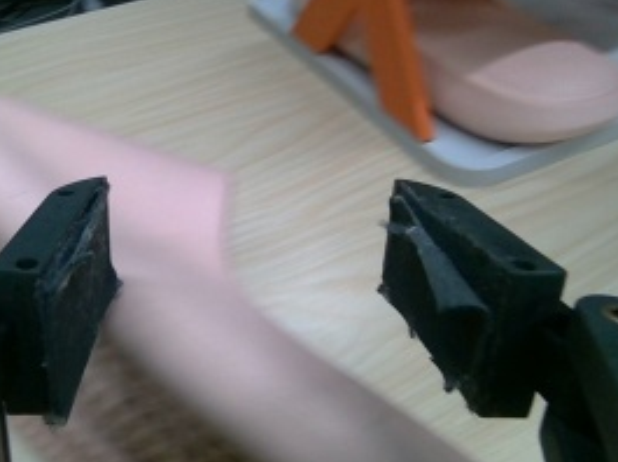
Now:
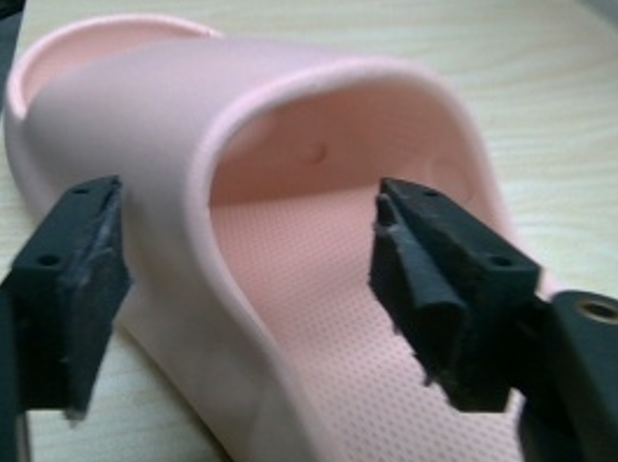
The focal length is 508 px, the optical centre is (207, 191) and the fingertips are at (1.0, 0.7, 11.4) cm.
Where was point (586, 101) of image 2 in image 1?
[301, 171]
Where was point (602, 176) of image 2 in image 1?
[304, 245]
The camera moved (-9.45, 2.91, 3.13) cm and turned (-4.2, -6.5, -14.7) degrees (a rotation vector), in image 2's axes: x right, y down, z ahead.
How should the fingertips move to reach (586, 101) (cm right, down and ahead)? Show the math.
Match in image 1: (301, 171)
Lens distortion: small
Corrected for the turn = (301, 171) rotated by (4.2, 6.5, 14.7) degrees = (369, 166)
Disparity in x = 369 − 586 = -217 px
Pixels from centre = 369 − 207 = 162 px
Depth = (focal length × move right − pixels from centre × move ahead) / disparity = (508 × (-9.45) − 162 × 3.13) / (-217) = (-4800.6 − 507.06) / (-217) = -5307.66 / (-217) = 24.5 cm
Right of the camera ≈ 18.5 cm
Down from the camera ≈ -4.4 cm
From the fingertips = (right, down, depth) − fingertips = (18.5, -4.4, 24.5) − (1.0, 0.7, 11.4) = (17.5, -5.1, 13.1) cm
Between the fingers? no
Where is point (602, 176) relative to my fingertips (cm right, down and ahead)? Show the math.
Match in image 1: (304, 245)
Lens distortion: small
Corrected for the turn = (304, 245) rotated by (4.2, 6.5, 14.7) degrees = (351, 240)
Disparity in x = 351 − 602 = -251 px
Pixels from centre = 351 − 207 = 144 px
Depth = (focal length × move right − pixels from centre × move ahead) / disparity = (508 × (-9.45) − 144 × 3.13) / (-251) = (-4800.6 − 450.72) / (-251) = -5251.32 / (-251) = 20.9 cm
Right of the camera ≈ 16.4 cm
Down from the camera ≈ -0.7 cm
From the fingertips = (right, down, depth) − fingertips = (16.4, -0.7, 20.9) − (1.0, 0.7, 11.4) = (15.4, -1.4, 9.5) cm
Between the fingers? no
